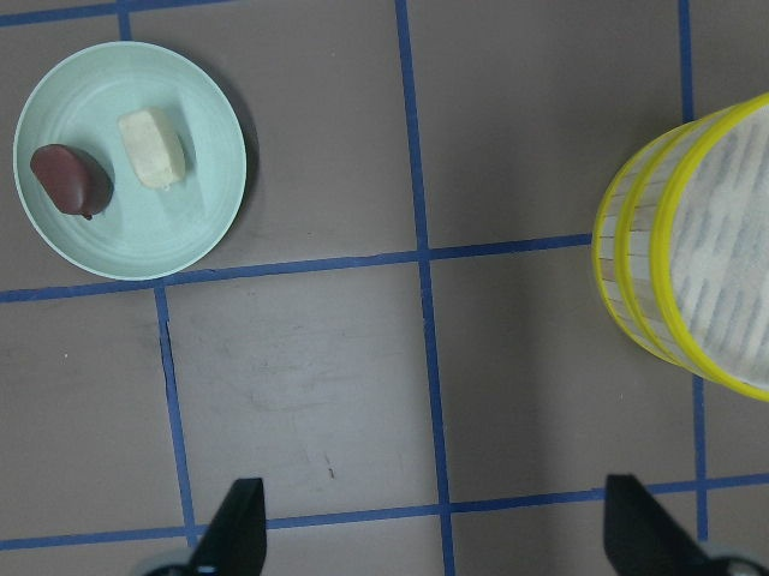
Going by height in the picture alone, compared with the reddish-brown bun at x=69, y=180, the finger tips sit lower.
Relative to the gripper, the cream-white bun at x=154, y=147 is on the left.
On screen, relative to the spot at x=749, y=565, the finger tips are higher.
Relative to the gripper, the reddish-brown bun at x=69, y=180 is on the left.
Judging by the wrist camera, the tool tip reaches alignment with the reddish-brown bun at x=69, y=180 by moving up.
